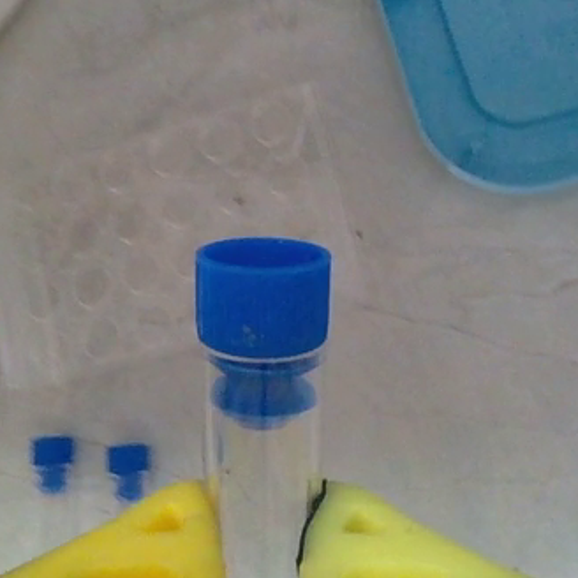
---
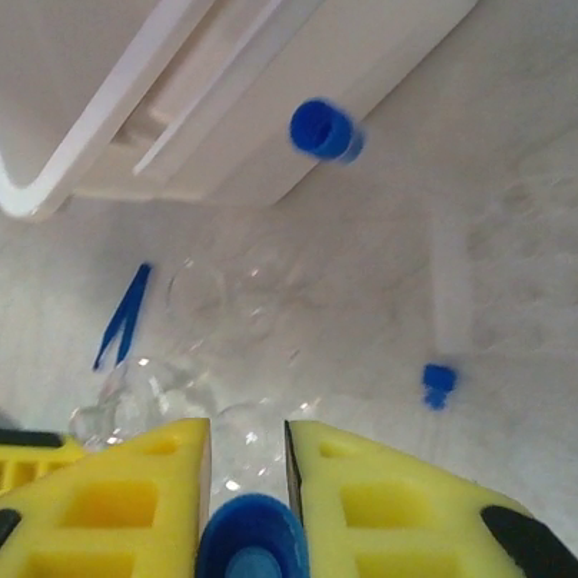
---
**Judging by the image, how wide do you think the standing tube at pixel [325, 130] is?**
0.6 inches

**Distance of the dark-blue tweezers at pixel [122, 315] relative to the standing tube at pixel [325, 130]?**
13.3 inches

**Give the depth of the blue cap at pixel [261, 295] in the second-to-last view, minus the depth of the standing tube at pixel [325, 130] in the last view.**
-3.1 inches

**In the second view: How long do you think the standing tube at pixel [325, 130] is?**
0.8 inches

